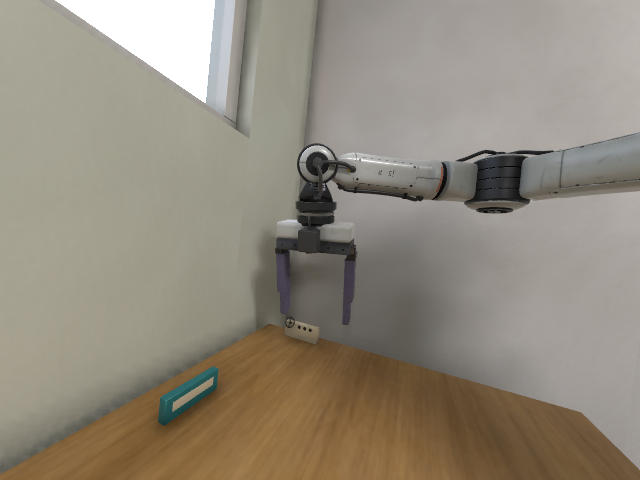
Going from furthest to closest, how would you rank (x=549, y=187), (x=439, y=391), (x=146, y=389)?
(x=439, y=391) → (x=146, y=389) → (x=549, y=187)

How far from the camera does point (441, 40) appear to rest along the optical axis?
1.914 feet

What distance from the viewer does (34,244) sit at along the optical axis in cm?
22.7

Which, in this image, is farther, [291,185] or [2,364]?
[291,185]

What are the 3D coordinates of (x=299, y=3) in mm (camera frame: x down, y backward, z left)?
(-644, -619, 56)

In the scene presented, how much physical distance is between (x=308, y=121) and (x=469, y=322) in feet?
2.360

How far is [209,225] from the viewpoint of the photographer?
0.421m

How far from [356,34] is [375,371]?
0.885 metres

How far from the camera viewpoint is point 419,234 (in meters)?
0.594

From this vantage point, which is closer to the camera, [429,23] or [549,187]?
[549,187]

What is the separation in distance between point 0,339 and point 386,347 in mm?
661

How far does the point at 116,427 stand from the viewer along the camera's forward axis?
26.5cm

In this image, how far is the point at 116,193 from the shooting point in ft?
0.935

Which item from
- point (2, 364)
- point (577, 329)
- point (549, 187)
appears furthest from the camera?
point (577, 329)

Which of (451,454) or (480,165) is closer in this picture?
(451,454)

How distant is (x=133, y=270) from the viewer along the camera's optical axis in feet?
1.023

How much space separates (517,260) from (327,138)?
22.98 inches

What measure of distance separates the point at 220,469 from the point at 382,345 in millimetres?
481

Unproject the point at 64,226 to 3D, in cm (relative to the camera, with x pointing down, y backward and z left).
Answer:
(-1.5, -24.6, 27.6)

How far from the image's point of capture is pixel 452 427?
12.46 inches

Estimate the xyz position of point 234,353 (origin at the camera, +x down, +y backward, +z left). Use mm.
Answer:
(222, -444, 167)

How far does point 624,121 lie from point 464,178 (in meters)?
0.422

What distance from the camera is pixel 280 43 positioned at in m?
0.560
